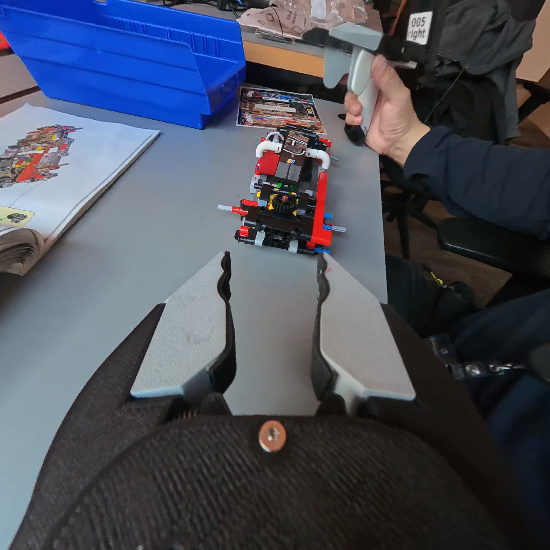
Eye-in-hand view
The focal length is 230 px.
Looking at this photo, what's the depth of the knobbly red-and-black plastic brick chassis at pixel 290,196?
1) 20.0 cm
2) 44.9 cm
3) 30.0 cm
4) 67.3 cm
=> 1
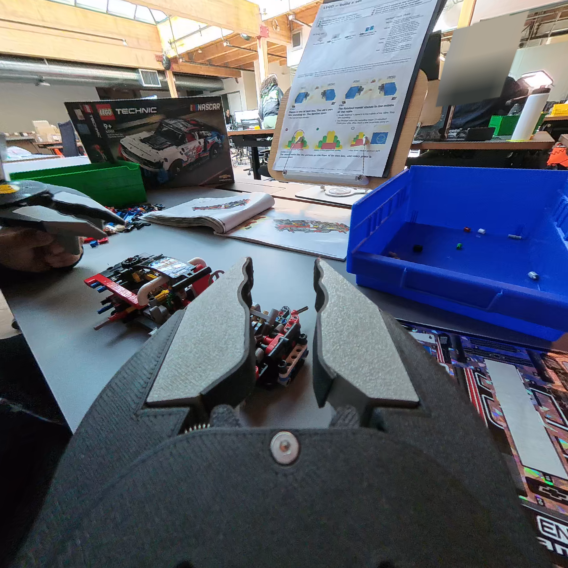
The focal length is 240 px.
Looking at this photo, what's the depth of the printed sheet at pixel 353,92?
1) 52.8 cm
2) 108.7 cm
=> 1
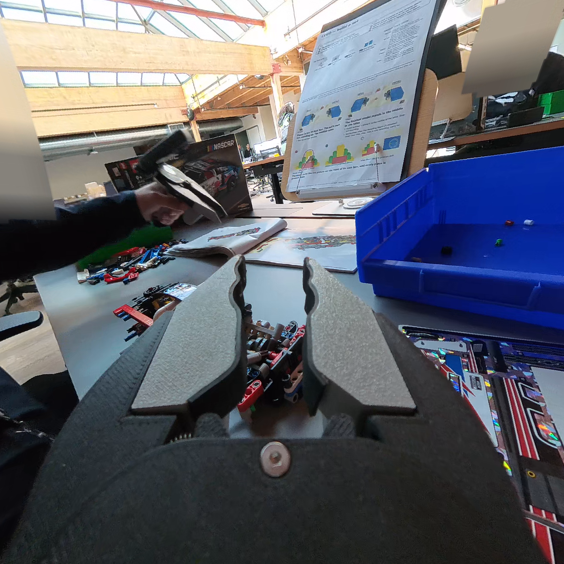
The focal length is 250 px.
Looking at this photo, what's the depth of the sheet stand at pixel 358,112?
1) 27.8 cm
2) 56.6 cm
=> 2
